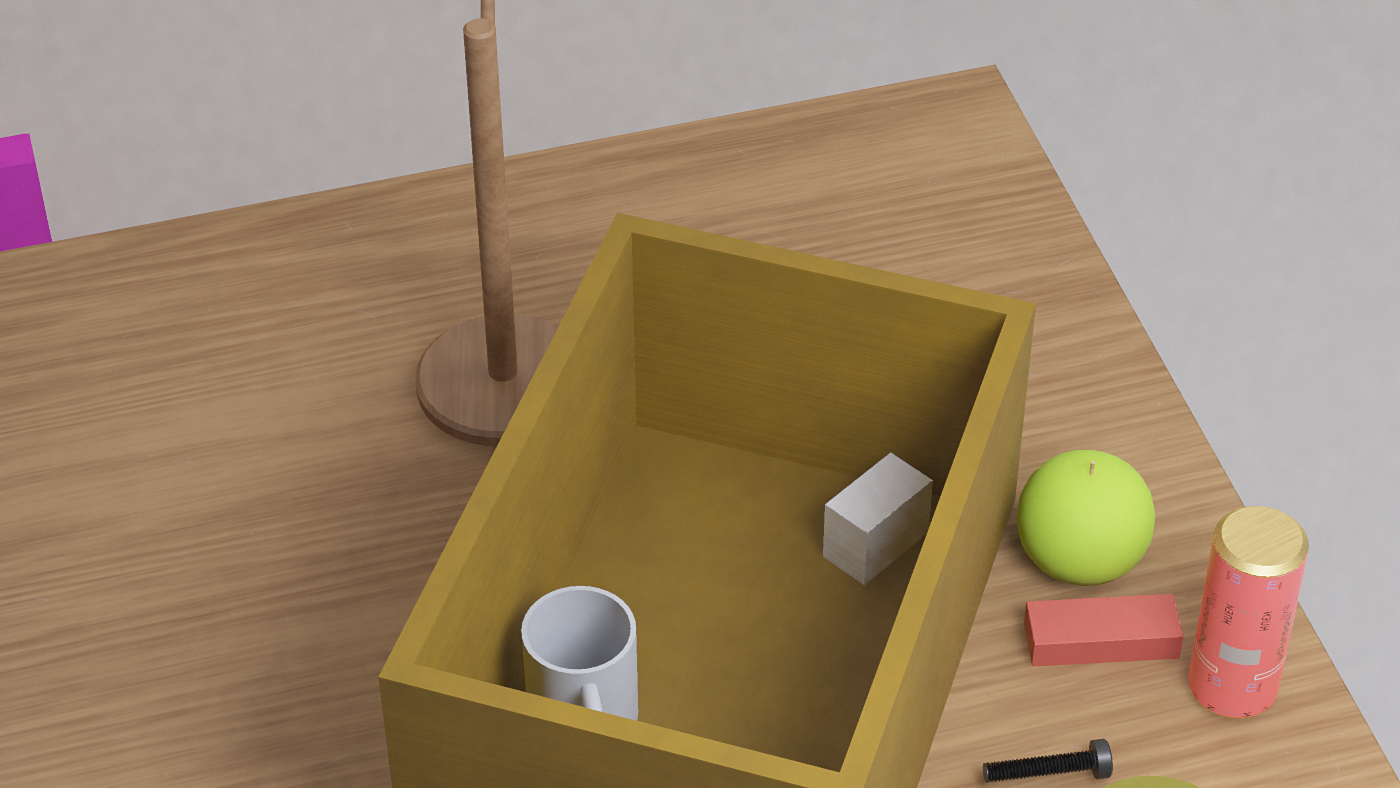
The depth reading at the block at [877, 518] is one hundred eighty centimetres.
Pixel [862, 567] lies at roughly one hundred eighty-two centimetres from the camera.
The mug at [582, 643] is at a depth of one hundred seventy-six centimetres.
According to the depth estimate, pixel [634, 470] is one hundred eighty-nine centimetres from the camera.
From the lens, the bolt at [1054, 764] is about one hundred seventy-two centimetres away.
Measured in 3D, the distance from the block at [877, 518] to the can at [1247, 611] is twenty-four centimetres.
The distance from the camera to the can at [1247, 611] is one hundred sixty-nine centimetres.
